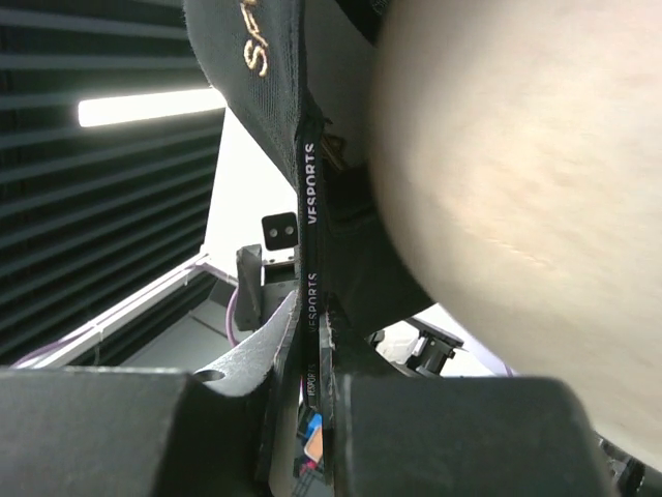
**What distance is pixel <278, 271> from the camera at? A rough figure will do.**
0.42 m

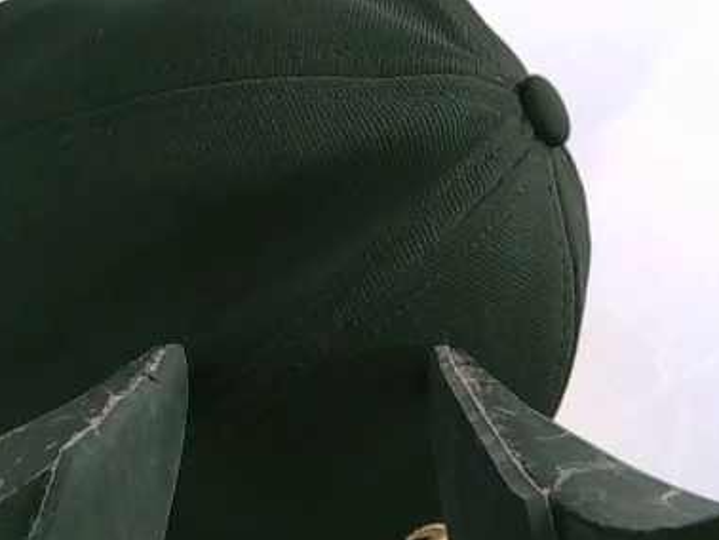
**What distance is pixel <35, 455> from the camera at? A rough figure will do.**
0.09 m

